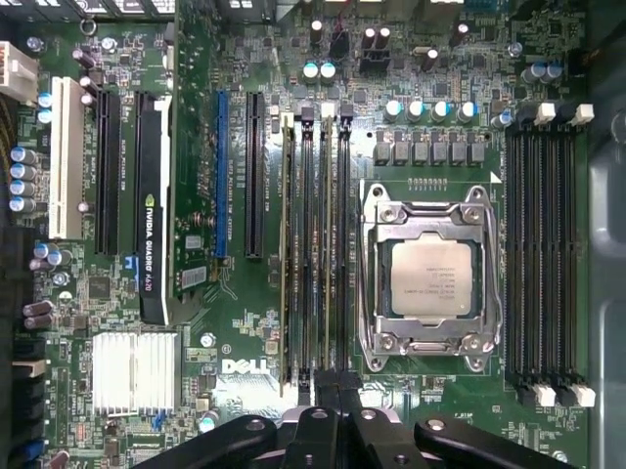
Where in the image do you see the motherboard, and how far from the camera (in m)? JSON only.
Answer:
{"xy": [245, 331], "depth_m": 0.214}

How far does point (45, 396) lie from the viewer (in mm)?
213

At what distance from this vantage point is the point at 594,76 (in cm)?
21.1

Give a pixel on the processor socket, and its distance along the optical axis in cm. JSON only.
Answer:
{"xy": [427, 279], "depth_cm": 20.7}

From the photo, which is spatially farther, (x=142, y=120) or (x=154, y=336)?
(x=154, y=336)

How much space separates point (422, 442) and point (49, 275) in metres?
0.211

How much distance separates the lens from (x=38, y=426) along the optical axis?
21.0 cm

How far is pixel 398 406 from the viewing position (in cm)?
21.3

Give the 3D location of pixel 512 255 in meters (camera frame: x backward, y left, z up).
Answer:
(-0.211, -0.110, -0.008)

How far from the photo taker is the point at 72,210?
0.674ft

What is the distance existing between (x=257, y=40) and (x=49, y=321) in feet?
0.642

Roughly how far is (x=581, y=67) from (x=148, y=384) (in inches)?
11.68

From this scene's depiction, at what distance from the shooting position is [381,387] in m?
0.213

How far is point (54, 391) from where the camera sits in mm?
213

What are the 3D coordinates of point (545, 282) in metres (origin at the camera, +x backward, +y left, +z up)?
(-0.213, -0.129, -0.024)

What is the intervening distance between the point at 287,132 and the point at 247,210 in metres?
0.047

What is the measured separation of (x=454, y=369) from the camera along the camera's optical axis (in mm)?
213

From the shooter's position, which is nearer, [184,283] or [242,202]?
[184,283]

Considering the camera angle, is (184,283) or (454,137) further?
(454,137)
